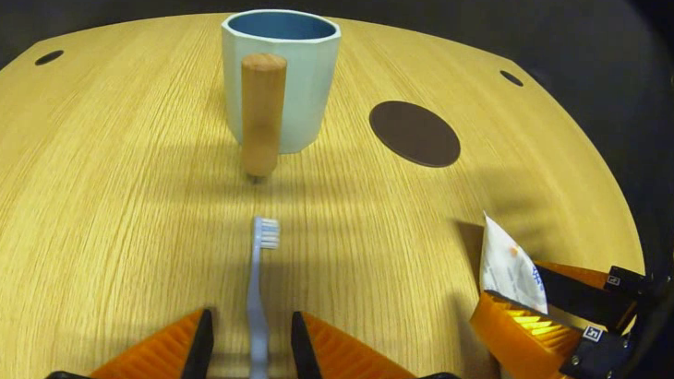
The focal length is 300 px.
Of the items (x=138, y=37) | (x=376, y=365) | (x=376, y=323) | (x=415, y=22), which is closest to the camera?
(x=376, y=365)

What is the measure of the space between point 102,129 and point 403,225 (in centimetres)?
26.7

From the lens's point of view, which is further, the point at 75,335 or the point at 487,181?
the point at 487,181

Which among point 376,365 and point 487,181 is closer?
point 376,365

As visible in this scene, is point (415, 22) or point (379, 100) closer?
point (379, 100)

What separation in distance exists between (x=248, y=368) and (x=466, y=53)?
2.140 feet

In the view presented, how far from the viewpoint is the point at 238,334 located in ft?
0.439

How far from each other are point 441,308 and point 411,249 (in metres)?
0.050

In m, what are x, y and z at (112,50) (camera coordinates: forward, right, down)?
(0.300, -0.316, -0.249)

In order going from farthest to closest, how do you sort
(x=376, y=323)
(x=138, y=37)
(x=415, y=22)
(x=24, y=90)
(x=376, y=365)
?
(x=415, y=22) → (x=138, y=37) → (x=24, y=90) → (x=376, y=323) → (x=376, y=365)

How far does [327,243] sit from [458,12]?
24.07 inches

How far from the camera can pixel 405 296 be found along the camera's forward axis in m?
0.169

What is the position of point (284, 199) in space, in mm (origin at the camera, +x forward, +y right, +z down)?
(195, -35, 8)

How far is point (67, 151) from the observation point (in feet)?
0.560

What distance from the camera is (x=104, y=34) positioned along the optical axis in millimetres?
340

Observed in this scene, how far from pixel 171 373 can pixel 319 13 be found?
62.0 cm

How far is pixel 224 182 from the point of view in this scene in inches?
7.58

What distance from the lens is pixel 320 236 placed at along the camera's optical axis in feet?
0.599

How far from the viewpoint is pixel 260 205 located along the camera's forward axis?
188mm

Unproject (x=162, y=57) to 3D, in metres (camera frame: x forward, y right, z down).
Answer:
(0.294, -0.209, -0.198)

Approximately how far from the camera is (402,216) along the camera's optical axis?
0.205 meters

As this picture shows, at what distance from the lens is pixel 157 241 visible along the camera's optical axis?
154 mm

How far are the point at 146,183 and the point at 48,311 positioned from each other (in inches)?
4.97
